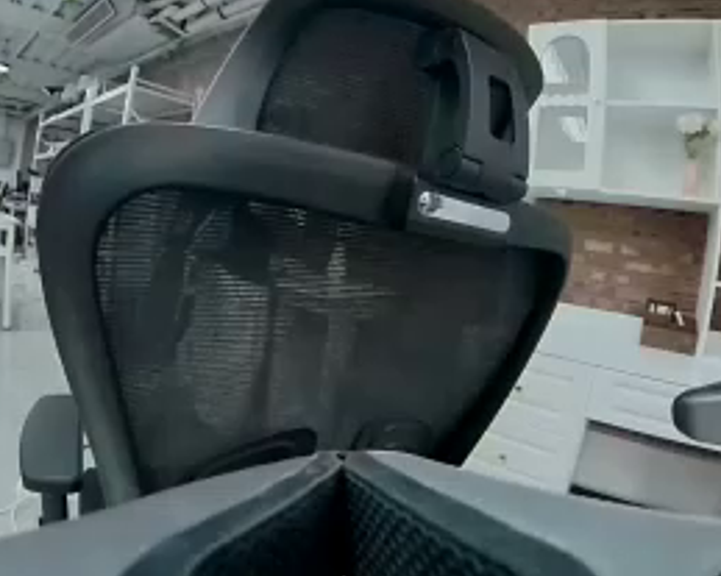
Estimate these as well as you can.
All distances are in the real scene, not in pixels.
point 438,1 ↔ point 719,354 distance ... 62.2 inches.
depth at point 438,1 ... 10.4 inches.
Euclidean point 552,171–point 661,237 ... 21.9 inches.
point 677,474 distance from lens ... 45.3 inches.
which nearer point 661,237 or point 719,354 ... Point 719,354.
point 552,171 observed depth ... 56.3 inches.
